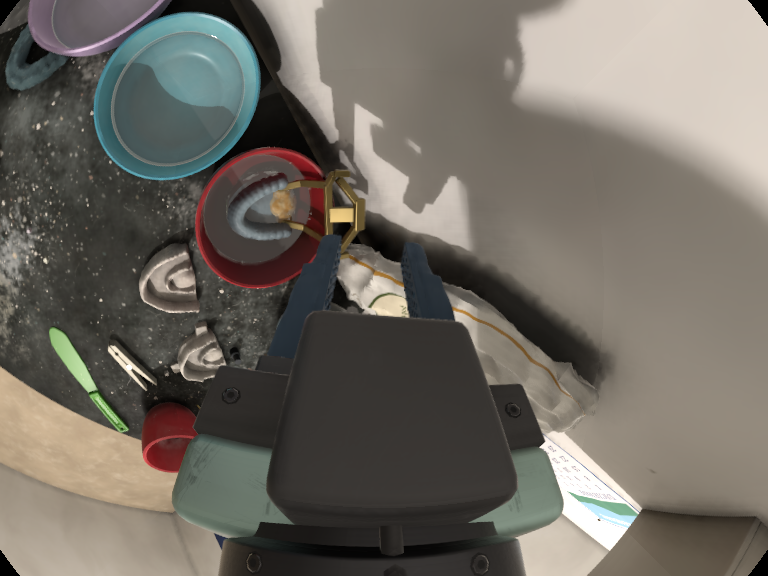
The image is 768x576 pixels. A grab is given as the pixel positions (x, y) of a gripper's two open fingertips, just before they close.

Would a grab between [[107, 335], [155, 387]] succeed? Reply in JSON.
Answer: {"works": false, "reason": "blocked"}

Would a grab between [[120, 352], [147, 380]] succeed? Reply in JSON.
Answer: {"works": false, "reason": "too_narrow"}

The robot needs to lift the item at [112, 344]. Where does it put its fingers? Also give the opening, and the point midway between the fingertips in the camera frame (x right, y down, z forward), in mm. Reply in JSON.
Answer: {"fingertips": [[119, 371], [144, 356]], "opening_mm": 38, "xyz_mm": [-261, 79, 198]}

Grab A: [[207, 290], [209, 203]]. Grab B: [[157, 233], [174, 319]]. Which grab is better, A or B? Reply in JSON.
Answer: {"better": "B", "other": "misses"}

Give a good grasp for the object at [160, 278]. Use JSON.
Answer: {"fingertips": [[169, 232], [172, 316]]}

